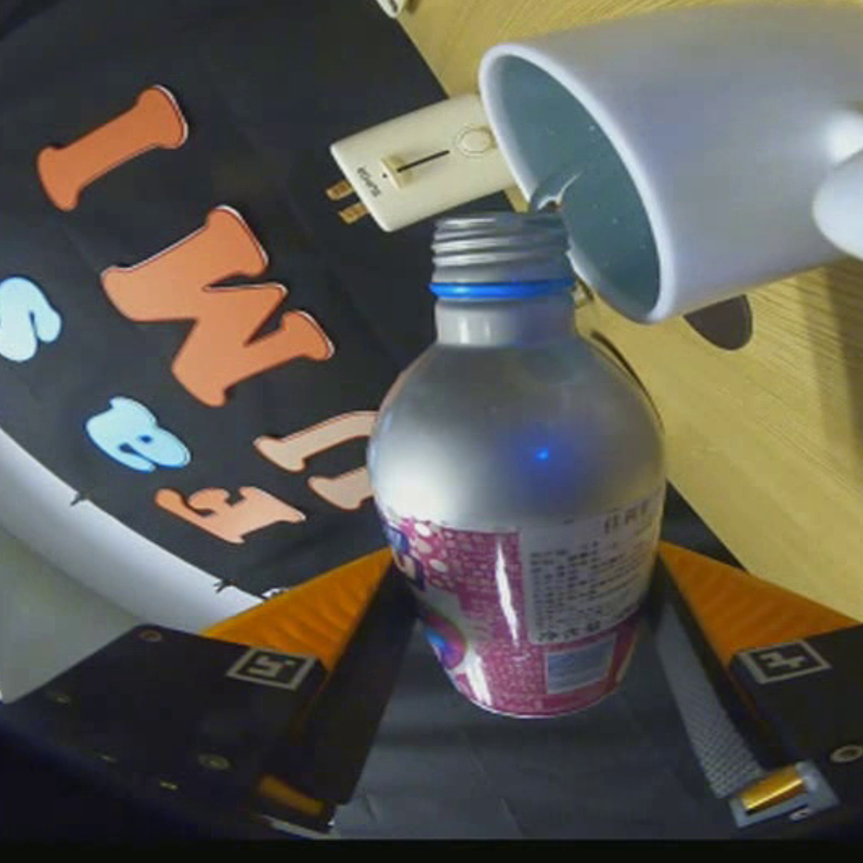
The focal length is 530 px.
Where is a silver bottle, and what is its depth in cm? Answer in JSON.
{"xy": [515, 446], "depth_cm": 9.5}
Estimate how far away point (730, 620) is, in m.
0.095
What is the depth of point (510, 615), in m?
0.104
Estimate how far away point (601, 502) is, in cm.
9.8
